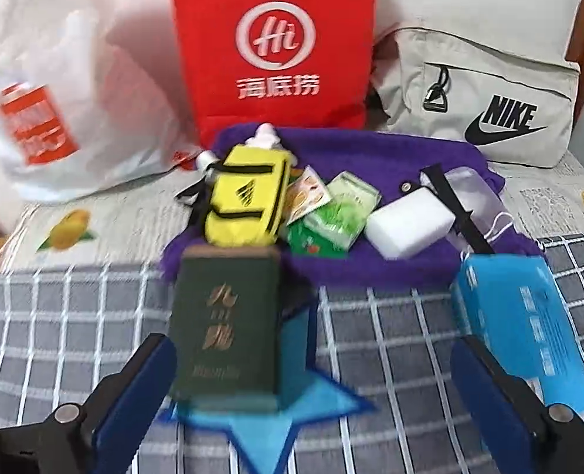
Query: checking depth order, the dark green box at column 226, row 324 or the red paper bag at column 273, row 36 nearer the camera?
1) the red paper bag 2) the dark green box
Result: 2)
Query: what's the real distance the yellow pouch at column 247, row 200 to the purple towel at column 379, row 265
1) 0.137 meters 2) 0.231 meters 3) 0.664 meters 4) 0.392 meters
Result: 1)
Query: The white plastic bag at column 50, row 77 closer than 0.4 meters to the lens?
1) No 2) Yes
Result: 2)
